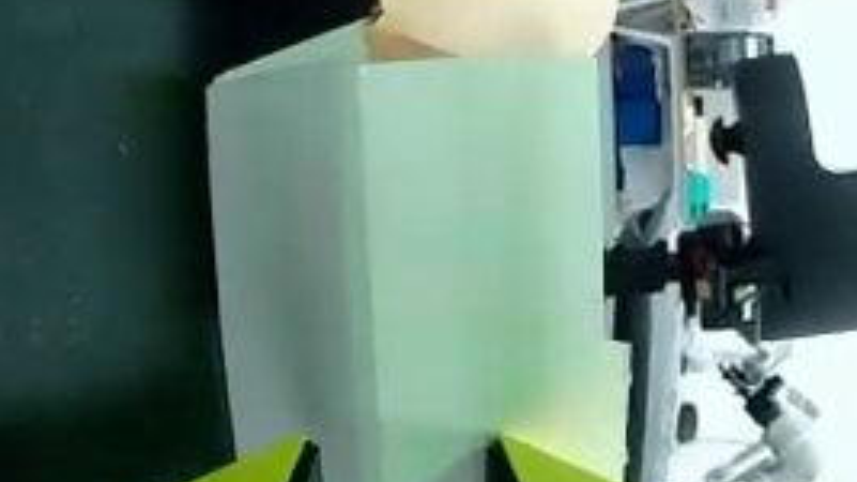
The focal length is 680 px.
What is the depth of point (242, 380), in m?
0.130
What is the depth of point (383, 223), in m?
0.103
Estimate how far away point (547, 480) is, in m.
0.093
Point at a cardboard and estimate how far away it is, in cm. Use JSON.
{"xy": [412, 171], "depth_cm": 10.5}
